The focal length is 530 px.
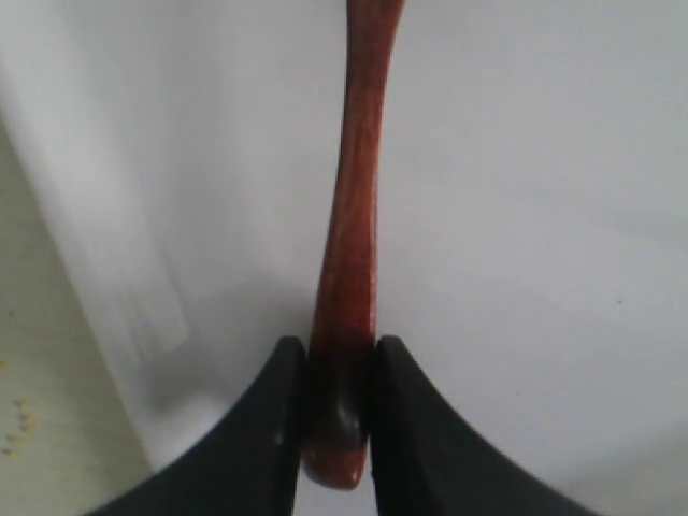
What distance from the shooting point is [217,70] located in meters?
0.126

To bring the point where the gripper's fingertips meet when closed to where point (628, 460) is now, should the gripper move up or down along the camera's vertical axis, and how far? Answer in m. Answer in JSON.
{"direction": "down", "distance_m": 0.026}

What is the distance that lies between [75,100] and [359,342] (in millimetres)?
84

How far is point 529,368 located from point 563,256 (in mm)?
30

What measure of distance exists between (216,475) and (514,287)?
91 mm

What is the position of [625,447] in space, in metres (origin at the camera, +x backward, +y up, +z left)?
(-0.138, -0.055, -0.073)

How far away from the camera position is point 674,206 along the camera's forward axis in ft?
0.441

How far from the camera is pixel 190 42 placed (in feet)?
0.409

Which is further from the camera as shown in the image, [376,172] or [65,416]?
[65,416]

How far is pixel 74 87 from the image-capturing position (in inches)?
4.80

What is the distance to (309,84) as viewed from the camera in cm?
12.7

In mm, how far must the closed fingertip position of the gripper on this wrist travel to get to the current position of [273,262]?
32

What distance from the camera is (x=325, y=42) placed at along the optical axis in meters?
0.127

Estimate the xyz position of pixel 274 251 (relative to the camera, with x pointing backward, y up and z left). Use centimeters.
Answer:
(-12.9, -0.4, 1.6)

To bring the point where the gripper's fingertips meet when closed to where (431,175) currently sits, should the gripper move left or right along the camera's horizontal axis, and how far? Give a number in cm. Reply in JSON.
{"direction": "right", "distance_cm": 2.3}

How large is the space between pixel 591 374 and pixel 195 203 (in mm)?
108

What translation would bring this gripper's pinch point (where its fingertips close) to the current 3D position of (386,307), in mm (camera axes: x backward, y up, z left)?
(-12, 14, -12)

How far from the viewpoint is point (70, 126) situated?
0.121m

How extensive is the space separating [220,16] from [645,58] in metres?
0.103

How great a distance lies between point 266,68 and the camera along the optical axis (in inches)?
4.97

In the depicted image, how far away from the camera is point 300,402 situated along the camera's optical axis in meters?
0.096

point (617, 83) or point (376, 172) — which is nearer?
point (376, 172)

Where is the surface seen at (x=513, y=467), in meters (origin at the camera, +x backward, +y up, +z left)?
(-0.072, -0.031, -0.023)

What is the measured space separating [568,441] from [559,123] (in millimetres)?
81
